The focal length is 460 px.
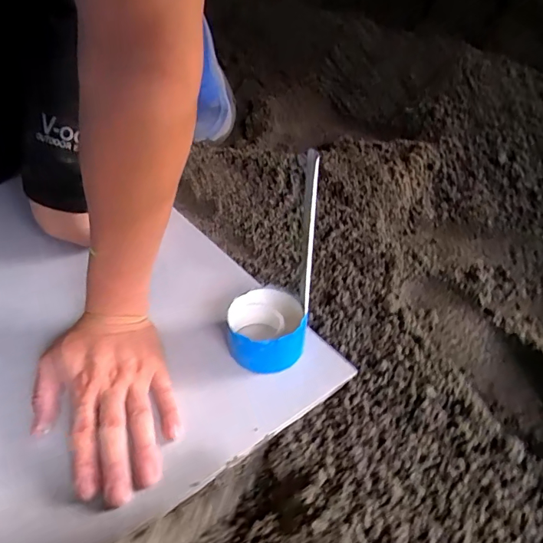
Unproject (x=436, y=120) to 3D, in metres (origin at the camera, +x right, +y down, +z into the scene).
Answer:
(0.286, -0.263, 0.792)

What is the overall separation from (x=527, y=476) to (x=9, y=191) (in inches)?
28.83

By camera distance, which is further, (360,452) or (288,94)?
(288,94)

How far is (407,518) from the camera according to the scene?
0.333 metres

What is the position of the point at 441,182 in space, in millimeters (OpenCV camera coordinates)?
(260, -137, 698)

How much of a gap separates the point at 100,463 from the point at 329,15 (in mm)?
1055

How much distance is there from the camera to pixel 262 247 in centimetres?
57.8

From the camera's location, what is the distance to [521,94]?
32.32 inches

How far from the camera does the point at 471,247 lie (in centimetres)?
63.2

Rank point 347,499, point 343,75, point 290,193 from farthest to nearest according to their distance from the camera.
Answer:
point 343,75 > point 290,193 > point 347,499

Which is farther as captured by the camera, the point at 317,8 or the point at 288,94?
the point at 317,8

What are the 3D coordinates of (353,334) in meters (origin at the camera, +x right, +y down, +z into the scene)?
(0.084, 0.064, 0.463)

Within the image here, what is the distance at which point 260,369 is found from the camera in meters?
0.419

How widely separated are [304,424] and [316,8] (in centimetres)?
102.4

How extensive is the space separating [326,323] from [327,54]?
0.745 metres

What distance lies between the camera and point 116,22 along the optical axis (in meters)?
0.261

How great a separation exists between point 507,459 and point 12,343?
0.461m

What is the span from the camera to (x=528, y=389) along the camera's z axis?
463mm

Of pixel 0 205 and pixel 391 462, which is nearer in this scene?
pixel 391 462

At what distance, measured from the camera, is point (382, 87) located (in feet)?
3.041

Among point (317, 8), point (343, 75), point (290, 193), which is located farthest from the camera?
point (317, 8)

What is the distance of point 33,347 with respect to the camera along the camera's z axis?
444 mm

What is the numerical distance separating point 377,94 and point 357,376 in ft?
2.241
